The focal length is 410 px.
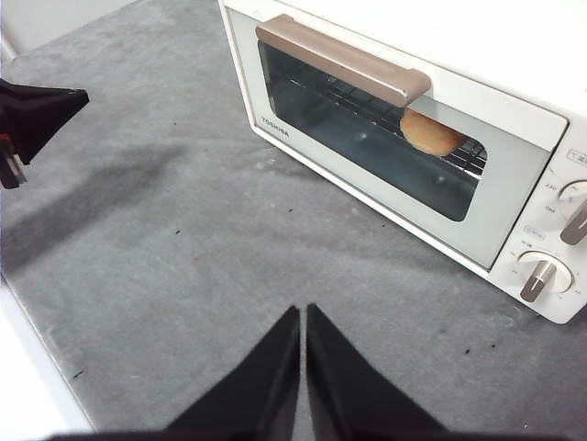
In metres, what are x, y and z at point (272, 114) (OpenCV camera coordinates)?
(-0.031, -0.116, 0.458)

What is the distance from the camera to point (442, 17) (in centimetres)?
26.4

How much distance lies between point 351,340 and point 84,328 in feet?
0.82

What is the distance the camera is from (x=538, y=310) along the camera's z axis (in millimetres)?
321

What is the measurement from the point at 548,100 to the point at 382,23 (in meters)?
0.11

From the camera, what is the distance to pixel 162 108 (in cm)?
57.5

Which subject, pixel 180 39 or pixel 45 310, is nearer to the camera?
pixel 45 310

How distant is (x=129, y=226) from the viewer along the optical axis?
0.46 metres

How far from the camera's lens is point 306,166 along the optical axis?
485 mm

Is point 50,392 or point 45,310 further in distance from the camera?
point 45,310

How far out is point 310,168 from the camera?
0.48 meters

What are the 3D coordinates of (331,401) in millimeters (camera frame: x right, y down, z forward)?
(6, 35, 81)

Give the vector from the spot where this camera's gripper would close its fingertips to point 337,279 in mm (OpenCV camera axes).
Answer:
(35, 28, 271)

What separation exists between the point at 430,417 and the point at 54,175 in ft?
1.84

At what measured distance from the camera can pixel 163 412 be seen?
339 mm

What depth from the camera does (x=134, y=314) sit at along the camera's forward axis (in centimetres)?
39.4

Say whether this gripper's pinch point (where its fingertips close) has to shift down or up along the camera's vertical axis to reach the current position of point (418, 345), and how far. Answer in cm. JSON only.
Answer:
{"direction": "down", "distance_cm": 7.7}

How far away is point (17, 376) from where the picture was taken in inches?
14.50

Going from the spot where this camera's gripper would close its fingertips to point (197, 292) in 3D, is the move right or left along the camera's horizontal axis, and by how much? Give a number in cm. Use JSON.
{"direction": "left", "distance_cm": 10.1}

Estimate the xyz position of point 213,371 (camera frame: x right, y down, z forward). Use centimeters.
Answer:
(-7.5, 13.0, 35.5)

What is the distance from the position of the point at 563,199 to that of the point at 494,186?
4.5 centimetres

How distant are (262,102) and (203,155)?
10.9 cm

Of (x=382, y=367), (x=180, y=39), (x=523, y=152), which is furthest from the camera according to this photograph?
(x=180, y=39)

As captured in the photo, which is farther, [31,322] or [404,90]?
[31,322]

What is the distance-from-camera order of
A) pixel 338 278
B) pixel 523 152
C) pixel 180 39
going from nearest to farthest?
pixel 523 152, pixel 338 278, pixel 180 39

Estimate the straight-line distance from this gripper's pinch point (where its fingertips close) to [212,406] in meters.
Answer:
0.05

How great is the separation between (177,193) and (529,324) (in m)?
0.38
